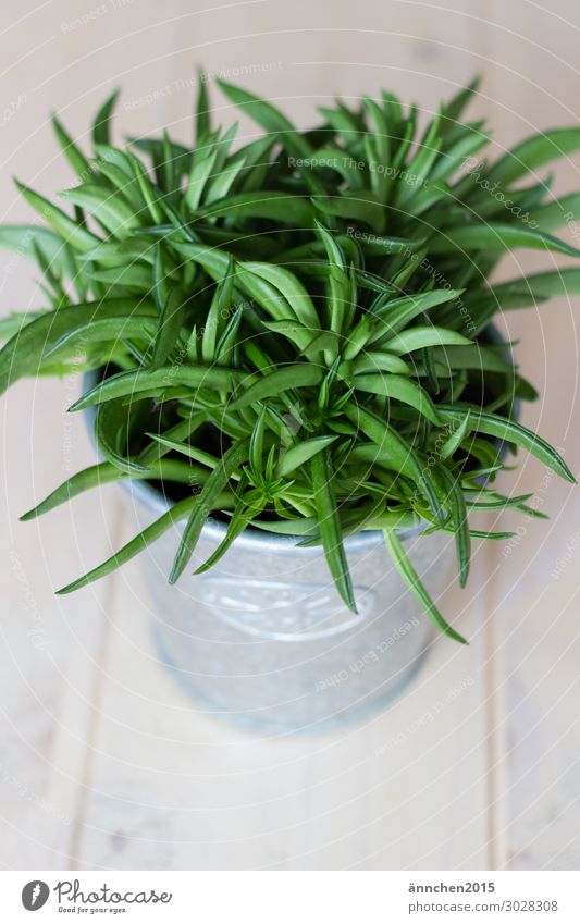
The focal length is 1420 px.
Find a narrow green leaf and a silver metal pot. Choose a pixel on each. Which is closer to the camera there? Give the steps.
Narrow green leaf: at (158, 383), depth: about 39.2 cm
Silver metal pot: at (287, 621), depth: about 45.5 cm
Depths: 39.2 < 45.5
Answer: narrow green leaf
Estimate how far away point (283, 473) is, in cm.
39.5
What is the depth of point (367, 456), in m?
0.402
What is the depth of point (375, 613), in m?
0.463
